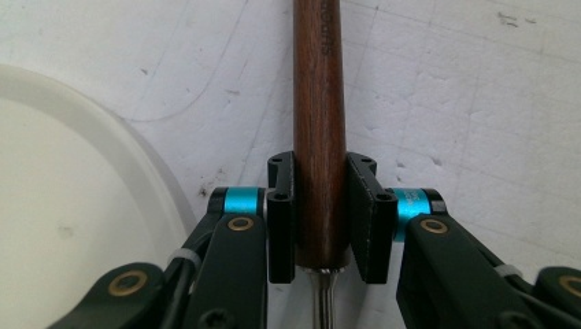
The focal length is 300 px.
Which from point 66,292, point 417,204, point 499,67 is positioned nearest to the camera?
point 417,204

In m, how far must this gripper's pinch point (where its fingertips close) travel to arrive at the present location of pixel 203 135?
0.047

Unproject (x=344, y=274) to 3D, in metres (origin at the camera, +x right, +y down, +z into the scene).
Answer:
(0.019, 0.038, 0.101)

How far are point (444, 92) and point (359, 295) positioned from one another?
8.5 cm

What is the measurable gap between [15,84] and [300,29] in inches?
4.21

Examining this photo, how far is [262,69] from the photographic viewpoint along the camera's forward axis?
122mm

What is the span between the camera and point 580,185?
108 mm

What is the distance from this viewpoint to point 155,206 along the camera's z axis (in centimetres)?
9.7

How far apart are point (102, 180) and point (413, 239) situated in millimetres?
98

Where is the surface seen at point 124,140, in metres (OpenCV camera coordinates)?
(-0.058, -0.008, 0.103)

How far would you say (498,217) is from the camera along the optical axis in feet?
0.346

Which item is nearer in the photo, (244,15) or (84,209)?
(84,209)

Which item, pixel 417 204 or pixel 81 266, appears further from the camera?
pixel 81 266

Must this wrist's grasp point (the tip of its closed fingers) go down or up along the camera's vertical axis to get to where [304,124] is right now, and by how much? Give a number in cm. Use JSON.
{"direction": "up", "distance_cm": 1.8}

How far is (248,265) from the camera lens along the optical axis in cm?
5.3

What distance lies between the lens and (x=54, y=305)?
0.090 meters

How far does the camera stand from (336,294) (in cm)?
9.9

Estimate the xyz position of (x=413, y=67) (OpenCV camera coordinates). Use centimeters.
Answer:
(5.1, -3.9, 12.1)

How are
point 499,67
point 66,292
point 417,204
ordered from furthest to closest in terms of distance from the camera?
point 499,67
point 66,292
point 417,204

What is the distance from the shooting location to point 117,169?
0.330 ft

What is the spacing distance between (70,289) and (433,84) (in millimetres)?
147

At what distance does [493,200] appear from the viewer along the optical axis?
0.351 ft

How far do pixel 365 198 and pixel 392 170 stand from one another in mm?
45

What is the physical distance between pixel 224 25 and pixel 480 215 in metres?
0.127

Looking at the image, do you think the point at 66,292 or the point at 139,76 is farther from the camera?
the point at 139,76

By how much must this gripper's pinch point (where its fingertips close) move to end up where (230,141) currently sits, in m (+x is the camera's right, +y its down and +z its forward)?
(-0.033, -0.015, 0.002)

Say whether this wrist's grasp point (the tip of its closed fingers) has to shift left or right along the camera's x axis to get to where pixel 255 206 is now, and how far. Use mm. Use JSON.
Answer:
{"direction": "left", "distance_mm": 19}
